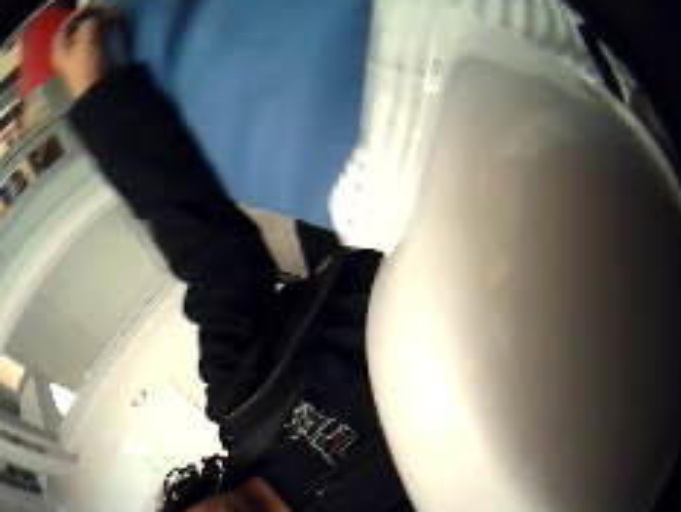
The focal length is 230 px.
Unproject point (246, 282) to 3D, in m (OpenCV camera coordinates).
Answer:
(-0.134, 0.034, 0.301)

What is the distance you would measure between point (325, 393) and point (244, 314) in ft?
0.53

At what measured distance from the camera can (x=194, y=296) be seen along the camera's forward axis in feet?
0.90

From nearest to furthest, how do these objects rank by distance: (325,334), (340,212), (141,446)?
(340,212)
(325,334)
(141,446)

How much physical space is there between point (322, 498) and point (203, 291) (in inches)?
13.07

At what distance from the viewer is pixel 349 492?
16.9 cm

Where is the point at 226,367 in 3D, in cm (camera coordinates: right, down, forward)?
(-16.8, 15.9, 27.1)

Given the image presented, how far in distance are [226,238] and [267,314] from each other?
0.13m

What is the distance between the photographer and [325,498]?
16.8 centimetres

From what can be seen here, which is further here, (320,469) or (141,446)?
(141,446)

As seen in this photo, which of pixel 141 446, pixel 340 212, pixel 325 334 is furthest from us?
pixel 141 446

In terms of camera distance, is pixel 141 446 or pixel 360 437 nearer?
pixel 360 437

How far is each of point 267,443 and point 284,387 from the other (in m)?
0.09

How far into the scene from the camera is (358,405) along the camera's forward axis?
226 millimetres

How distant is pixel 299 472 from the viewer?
194 millimetres

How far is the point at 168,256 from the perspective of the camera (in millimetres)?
245

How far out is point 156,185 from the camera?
0.19m

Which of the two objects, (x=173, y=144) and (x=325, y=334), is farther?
(x=325, y=334)

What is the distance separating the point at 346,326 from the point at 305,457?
0.18 metres

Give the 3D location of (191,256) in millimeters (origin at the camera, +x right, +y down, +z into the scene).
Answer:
(-189, -9, 249)

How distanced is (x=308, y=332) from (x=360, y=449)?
0.16 m

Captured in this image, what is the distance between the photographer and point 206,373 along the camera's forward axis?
27.4 centimetres

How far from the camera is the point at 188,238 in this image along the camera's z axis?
0.776ft
